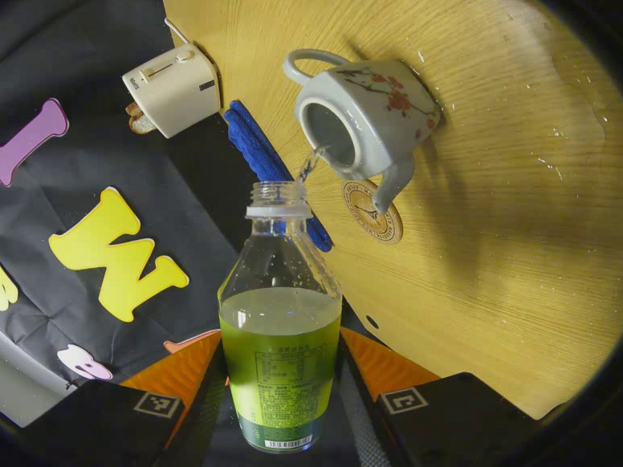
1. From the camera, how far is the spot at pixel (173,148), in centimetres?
49.8 centimetres
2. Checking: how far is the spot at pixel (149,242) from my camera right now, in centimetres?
51.6 centimetres
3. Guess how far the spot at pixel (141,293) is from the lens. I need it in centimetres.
53.1 centimetres
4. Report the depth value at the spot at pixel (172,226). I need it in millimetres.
526 millimetres
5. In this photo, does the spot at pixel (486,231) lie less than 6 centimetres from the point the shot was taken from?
no
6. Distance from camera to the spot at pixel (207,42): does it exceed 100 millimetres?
yes
